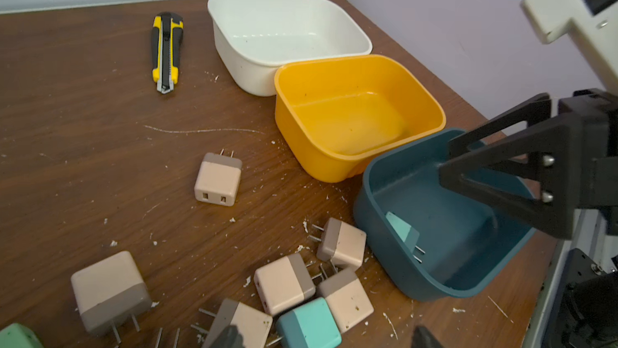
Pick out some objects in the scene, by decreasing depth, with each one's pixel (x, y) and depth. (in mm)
1. yellow plastic bin: [336, 116]; 443 mm
2. yellow black utility knife: [167, 34]; 411 mm
3. dark blue plastic bin: [465, 242]; 380 mm
4. beige power adapter: [342, 244]; 295 mm
5. beige power adapter: [218, 181]; 294 mm
6. beige power adapter: [348, 303]; 263 mm
7. beige power adapter: [283, 283]; 255 mm
8. beige power adapter: [111, 290]; 214 mm

